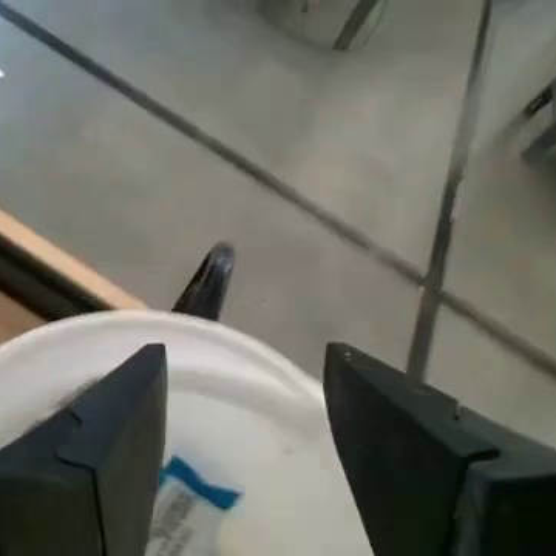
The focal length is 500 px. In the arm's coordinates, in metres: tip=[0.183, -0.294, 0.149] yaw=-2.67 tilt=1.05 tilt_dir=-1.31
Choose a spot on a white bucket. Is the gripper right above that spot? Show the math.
White bucket: pixel (249, 430)
Spot straight below the gripper: (110, 516)
Gap right in the picture ≈ 0.027 m
Gap up in the picture ≈ 0.011 m
Picture right, in the arm's axes = (cos(yaw), sin(yaw)) = (cos(-2.67), sin(-2.67)) = (-0.891, -0.454)
Picture up, in the arm's axes = (-sin(yaw), cos(yaw)) = (0.454, -0.891)
Move = gap right * picture right + gap up * picture up = 0.027 * (-0.891, -0.454) + 0.011 * (0.454, -0.891) = (-0.019, -0.022) m
Goal = tip + move = (0.183, -0.294) + (-0.019, -0.022) = (0.164, -0.316) m
Distance to move = sqrt((-0.019)^2 + (-0.022)^2) = 0.029 m
Lined up (within 0.02 m)? 0.029 >= 0.02, so no
